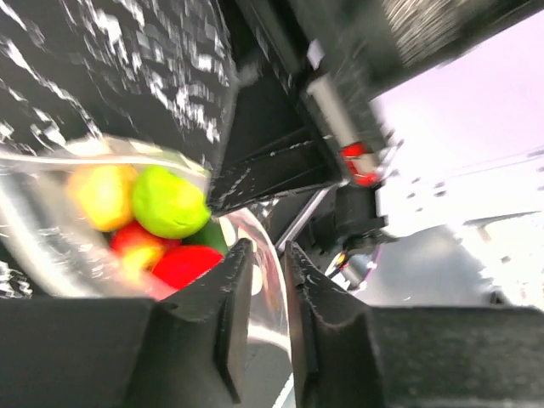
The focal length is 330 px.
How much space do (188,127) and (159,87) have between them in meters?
0.069

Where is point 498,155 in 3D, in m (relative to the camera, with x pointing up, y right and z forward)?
(0.052, 0.229, 0.333)

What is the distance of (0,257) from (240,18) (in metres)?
0.358

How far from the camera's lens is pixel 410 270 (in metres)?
0.599

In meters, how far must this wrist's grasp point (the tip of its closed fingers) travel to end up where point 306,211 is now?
0.383

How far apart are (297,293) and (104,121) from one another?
420 millimetres

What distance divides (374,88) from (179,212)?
0.735ft

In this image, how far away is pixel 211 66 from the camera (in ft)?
1.723

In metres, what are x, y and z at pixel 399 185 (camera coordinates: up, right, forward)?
(0.025, 0.147, 0.386)

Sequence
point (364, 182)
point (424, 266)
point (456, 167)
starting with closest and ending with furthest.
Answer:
point (364, 182) < point (456, 167) < point (424, 266)

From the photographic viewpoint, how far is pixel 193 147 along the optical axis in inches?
18.45

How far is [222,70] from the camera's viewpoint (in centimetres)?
53.5

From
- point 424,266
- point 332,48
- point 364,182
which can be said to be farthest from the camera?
point 424,266

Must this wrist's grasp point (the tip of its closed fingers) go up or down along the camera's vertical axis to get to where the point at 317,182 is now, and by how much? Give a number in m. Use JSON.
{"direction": "up", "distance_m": 0.031}

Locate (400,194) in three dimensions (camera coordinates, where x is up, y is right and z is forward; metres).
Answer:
(0.015, 0.147, 0.381)

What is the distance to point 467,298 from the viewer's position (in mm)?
649

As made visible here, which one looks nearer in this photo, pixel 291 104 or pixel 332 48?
pixel 332 48

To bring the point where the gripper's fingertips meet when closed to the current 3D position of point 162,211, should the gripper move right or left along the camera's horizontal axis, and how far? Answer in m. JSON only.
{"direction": "left", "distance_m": 0.099}

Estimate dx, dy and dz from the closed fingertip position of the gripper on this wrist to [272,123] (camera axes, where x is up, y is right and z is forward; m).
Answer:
(0.058, 0.002, 0.003)

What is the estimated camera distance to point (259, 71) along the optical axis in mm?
134

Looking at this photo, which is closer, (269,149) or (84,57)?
(269,149)

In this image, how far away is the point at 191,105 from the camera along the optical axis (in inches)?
19.22

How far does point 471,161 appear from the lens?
0.348m

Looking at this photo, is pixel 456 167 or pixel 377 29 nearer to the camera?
pixel 377 29

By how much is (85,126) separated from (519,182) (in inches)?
19.07

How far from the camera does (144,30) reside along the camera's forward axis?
0.487 meters

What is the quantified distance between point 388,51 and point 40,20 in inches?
19.30
